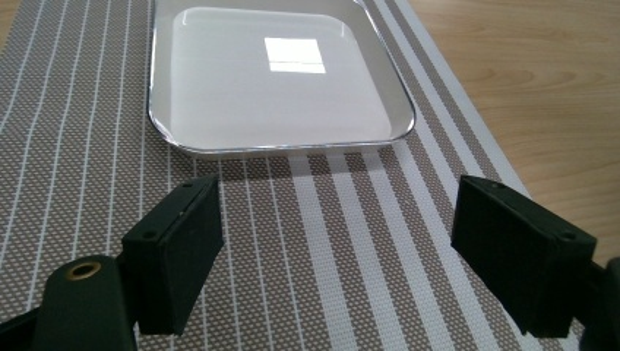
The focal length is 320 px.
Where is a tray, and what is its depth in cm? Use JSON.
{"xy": [280, 81], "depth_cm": 21.1}
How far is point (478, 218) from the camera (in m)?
0.085
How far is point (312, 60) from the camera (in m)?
0.228
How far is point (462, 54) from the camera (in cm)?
27.2
